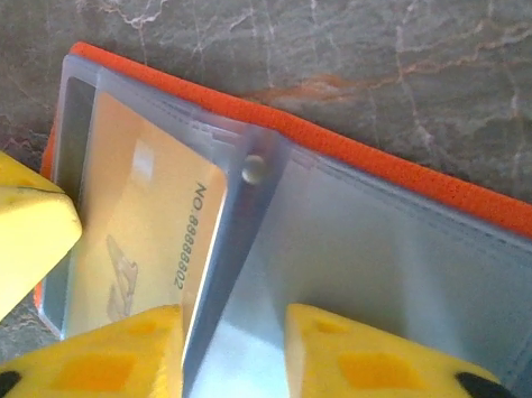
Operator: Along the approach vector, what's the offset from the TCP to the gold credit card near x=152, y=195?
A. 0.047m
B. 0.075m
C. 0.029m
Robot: C
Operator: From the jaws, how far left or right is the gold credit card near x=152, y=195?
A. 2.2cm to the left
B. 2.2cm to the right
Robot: A
